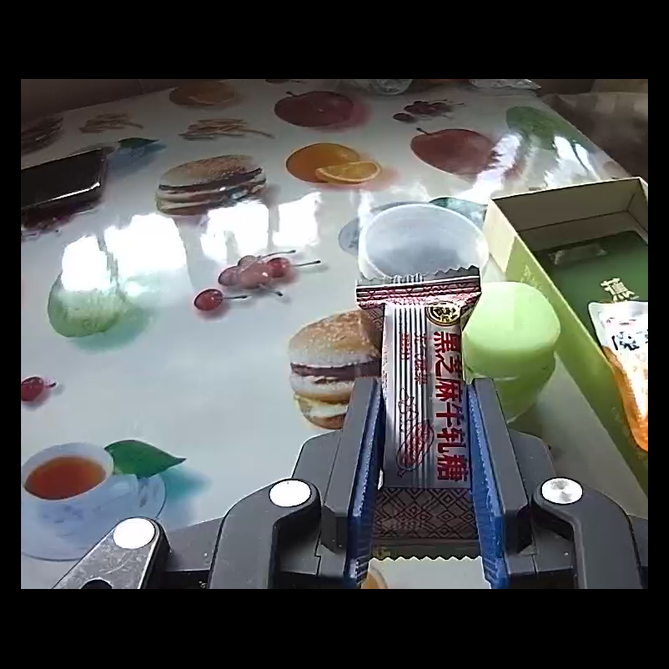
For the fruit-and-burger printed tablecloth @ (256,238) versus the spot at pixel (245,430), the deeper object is the fruit-and-burger printed tablecloth @ (256,238).
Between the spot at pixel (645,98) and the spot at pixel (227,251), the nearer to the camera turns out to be the spot at pixel (227,251).
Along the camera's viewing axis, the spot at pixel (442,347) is 4.7 in out.
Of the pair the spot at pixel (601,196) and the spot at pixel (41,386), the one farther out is the spot at pixel (601,196).
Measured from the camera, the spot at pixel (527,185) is 15.7 in away.
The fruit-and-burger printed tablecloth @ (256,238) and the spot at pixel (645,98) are 23.4 in apart.
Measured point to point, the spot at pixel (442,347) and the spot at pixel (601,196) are 12.1 in apart.
